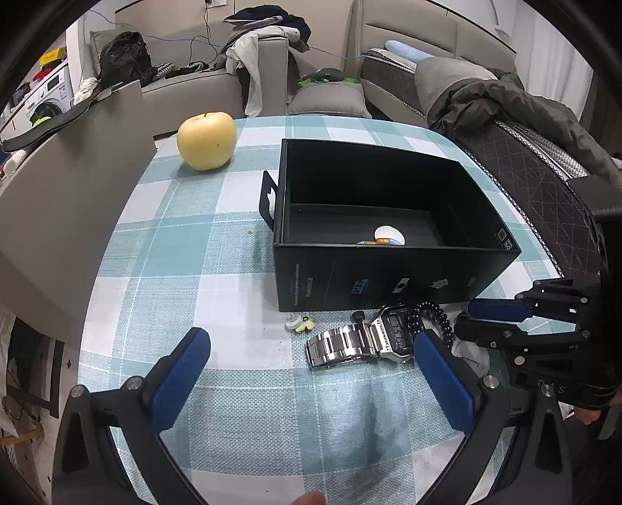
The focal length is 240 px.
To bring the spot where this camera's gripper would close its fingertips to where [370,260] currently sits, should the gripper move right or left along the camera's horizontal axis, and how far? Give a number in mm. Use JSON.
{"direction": "right", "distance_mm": 31}

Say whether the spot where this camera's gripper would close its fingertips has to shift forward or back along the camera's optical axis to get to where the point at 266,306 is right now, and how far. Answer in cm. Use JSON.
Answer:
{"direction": "forward", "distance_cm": 3.8}

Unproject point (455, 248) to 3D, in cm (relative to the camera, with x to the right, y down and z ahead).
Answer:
(8.2, -1.0, 11.9)

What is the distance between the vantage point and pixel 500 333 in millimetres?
119

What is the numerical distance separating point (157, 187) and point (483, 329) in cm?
36.3

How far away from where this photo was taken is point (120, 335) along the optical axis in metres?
0.139

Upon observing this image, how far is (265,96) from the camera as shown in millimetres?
984

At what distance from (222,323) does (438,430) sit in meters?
0.173

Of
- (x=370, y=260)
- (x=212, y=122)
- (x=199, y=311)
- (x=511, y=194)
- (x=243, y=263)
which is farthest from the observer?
(x=511, y=194)

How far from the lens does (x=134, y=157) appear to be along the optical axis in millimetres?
281

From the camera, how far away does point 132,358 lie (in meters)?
0.131

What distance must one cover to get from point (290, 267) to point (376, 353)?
77 mm

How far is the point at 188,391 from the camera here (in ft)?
0.263

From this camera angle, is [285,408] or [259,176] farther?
[259,176]

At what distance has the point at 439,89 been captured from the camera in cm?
57.7

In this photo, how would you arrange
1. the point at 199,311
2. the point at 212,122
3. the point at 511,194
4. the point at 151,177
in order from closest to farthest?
1. the point at 199,311
2. the point at 212,122
3. the point at 151,177
4. the point at 511,194

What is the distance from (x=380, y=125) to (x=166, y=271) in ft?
1.456

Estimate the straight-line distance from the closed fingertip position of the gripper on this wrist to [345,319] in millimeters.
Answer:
45

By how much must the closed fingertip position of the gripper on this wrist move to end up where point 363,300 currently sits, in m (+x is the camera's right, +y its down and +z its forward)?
(0.036, -0.011, 0.028)

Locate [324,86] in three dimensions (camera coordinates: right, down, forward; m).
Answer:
(0.080, -1.086, 1.156)

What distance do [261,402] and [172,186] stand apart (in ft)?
0.838

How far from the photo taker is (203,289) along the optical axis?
0.564ft

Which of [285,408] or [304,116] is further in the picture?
[304,116]

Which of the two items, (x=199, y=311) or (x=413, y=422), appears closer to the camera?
(x=413, y=422)

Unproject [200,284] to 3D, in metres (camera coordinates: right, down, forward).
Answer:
(-0.087, 0.016, 0.174)

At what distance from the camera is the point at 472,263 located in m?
0.131

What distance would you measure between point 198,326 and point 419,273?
0.501ft
